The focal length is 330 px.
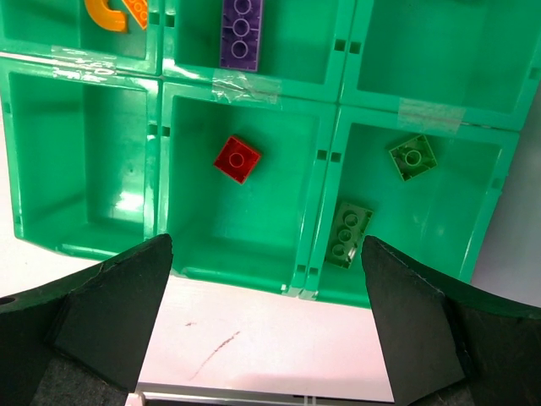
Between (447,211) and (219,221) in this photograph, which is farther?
(219,221)

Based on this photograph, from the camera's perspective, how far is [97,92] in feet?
1.008

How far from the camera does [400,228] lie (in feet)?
1.049

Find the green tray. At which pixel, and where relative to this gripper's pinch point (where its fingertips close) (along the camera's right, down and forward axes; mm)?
(161, 144), offset (-78, -59, 89)

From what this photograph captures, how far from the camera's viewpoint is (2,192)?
0.349m

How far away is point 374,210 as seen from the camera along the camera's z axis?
0.316 meters

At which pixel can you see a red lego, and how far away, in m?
(237, 159), 0.296 m

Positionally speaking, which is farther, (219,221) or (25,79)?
(219,221)

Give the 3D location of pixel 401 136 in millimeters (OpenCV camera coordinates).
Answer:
(109, -57, 293)

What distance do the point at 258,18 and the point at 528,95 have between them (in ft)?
0.642

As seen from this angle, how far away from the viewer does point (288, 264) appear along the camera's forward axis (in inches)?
12.74

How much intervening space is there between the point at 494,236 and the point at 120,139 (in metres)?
0.369

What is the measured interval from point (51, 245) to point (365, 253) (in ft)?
0.958

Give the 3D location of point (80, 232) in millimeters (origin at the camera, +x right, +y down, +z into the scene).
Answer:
(-197, 31, 329)

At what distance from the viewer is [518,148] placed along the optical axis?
282 millimetres

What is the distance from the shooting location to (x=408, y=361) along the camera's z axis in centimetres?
9.6

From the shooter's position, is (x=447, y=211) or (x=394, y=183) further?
(x=394, y=183)

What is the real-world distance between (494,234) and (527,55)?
0.556 feet

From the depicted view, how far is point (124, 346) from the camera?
0.345 feet
